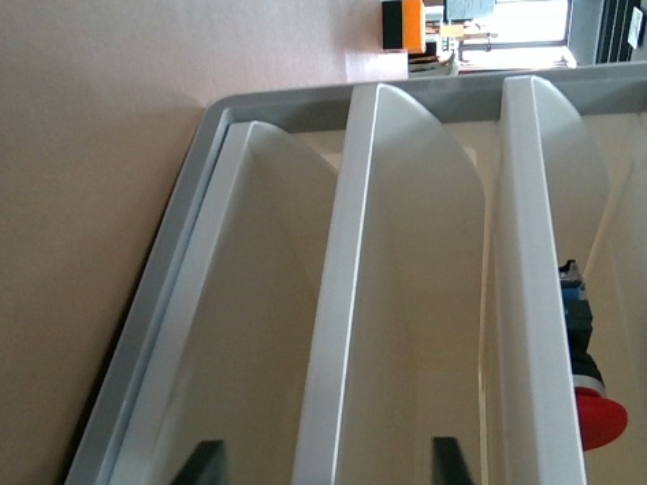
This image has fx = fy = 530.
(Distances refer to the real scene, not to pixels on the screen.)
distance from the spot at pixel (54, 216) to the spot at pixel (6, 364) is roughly 2 in
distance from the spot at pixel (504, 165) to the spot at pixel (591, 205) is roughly 4 in
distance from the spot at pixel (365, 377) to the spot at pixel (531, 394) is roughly 3 in
